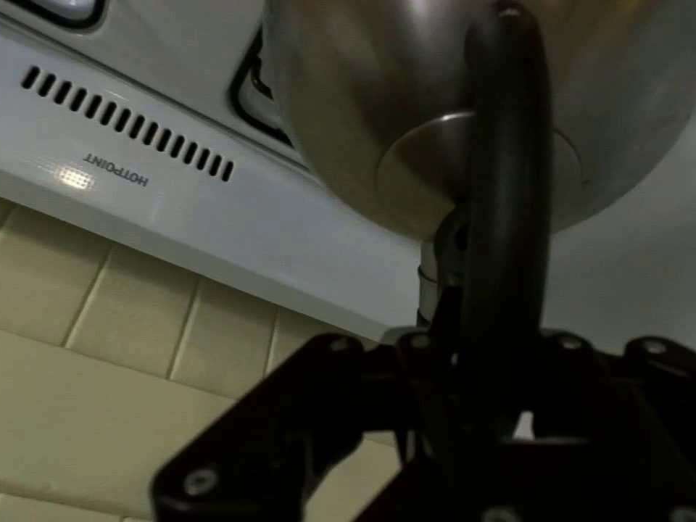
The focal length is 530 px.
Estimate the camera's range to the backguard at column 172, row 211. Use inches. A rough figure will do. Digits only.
17
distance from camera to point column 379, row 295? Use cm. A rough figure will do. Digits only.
50
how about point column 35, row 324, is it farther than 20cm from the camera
Yes.
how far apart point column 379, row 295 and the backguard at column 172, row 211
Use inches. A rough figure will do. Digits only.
8
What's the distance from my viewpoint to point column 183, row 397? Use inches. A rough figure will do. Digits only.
18
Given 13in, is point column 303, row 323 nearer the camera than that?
No.
